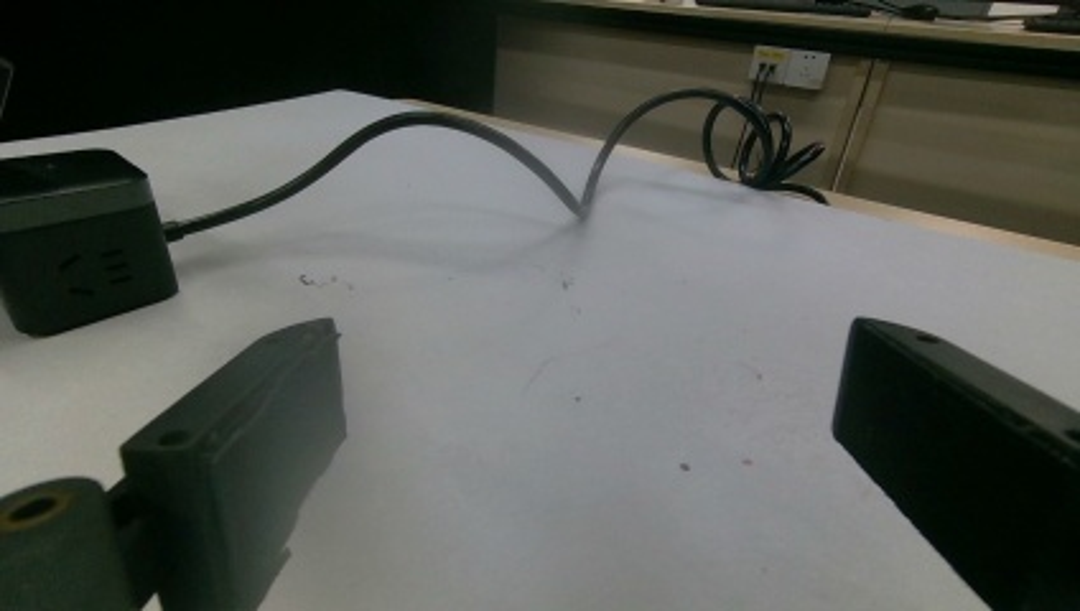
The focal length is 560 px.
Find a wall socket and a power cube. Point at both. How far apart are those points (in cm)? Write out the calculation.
Wall socket: at (788, 64), depth ≈ 128.2 cm
Power cube: at (82, 235), depth ≈ 21.7 cm
Difference across the image ≈ 92.8 cm
Depth difference = 128.2 - 21.7 = 106.5 cm
Total distance = √(difference across the image² + depth difference²) = √(92.8² + 106.5²) = 141.3 cm
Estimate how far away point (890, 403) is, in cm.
8.1
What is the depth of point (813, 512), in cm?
16.6
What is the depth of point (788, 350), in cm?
23.9
